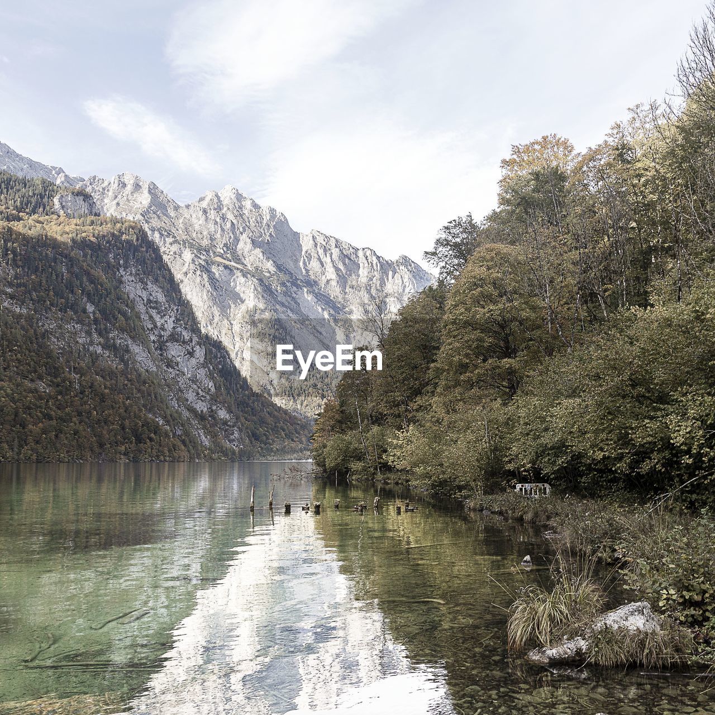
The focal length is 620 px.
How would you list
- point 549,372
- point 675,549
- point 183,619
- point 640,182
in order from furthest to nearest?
point 640,182, point 549,372, point 183,619, point 675,549

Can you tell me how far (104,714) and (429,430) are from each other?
40670mm

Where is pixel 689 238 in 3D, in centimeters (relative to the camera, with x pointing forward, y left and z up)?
(3494, -1857, 668)

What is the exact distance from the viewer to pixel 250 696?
10703 millimetres

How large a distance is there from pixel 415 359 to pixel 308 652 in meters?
55.6

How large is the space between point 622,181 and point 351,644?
4512 cm

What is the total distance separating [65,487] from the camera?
232 ft

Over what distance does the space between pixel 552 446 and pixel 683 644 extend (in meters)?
19.2

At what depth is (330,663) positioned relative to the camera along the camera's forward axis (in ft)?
40.6

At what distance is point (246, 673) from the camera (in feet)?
38.9

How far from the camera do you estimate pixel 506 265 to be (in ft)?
166

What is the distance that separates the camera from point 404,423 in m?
62.7

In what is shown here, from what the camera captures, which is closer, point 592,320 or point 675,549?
point 675,549

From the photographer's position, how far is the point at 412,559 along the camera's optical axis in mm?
23656

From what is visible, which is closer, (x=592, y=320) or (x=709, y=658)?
(x=709, y=658)

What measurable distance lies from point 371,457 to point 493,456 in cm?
3551

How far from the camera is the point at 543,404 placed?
3091cm

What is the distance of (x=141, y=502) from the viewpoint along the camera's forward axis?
53.4 metres

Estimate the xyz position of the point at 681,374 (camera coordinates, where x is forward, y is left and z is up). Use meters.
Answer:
(20.77, -10.80, -0.57)

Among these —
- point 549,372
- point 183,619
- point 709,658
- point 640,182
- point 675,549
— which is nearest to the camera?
point 709,658

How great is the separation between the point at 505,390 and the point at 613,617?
38.1 meters

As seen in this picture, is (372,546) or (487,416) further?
(487,416)

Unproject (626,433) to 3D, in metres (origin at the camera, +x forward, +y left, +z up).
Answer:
(22.78, -9.82, -2.76)
